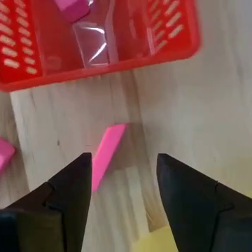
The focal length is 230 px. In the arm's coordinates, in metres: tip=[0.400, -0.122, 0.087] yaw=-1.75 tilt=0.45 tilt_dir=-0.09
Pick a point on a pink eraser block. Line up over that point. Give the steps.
Pink eraser block: at (106, 155)
Where the gripper would land: (120, 161)
Error right in the image ≈ -0.010 m
Error up in the image ≈ 0.005 m
Image right, in the arm's axes = (cos(yaw), sin(yaw)) = (cos(-1.75), sin(-1.75)) = (-0.178, -0.984)
Image up, in the arm's axes = (-sin(yaw), cos(yaw)) = (0.984, -0.178)
Move = error right × image right + error up × image up = -0.010 × (-0.178, -0.984) + 0.005 × (0.984, -0.178) = (0.007, 0.009) m
Goal = tip + move = (0.400, -0.122) + (0.007, 0.009) = (0.407, -0.113) m
Length of the move = √(0.007² + 0.009²) = 0.011 m
Lined up already (within 0.02 m)? 0.011 < 0.02, so yes
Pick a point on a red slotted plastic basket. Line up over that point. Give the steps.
Red slotted plastic basket: at (89, 49)
Where the gripper would land: (120, 161)
Error right in the image ≈ -0.024 m
Error up in the image ≈ 0.086 m
Image right, in the arm's axes = (cos(yaw), sin(yaw)) = (cos(-1.75), sin(-1.75)) = (-0.178, -0.984)
Image up, in the arm's axes = (-sin(yaw), cos(yaw)) = (0.984, -0.178)
Move = error right × image right + error up × image up = -0.024 × (-0.178, -0.984) + 0.086 × (0.984, -0.178) = (0.089, 0.008) m
Goal = tip + move = (0.400, -0.122) + (0.089, 0.008) = (0.489, -0.114) m
Length of the move = √(0.089² + 0.008²) = 0.089 m
Lined up already (within 0.02 m)? 0.089 ≥ 0.02, so no
